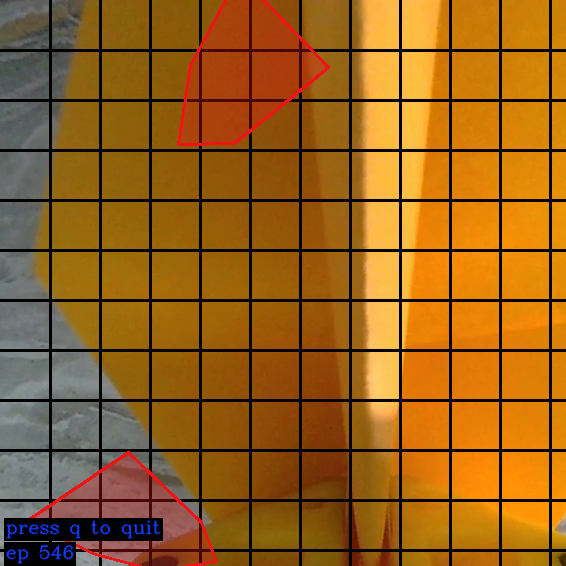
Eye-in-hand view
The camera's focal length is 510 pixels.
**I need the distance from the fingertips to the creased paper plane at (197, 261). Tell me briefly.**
About 2.1 inches from the creased paper plane at (197, 261).

